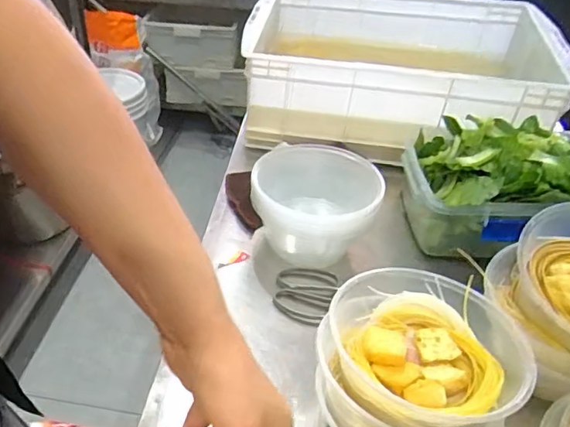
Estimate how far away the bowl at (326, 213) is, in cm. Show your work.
Edges: (250, 195), (384, 195)
Actual size ~ 18.3 cm
Apparent size = 384 - 250 = 134 px
Focal length ~ 530 px
Distance from the camera = focal length * actual size / apparent size = 530 * 18.3 / 134 = 72.4 cm
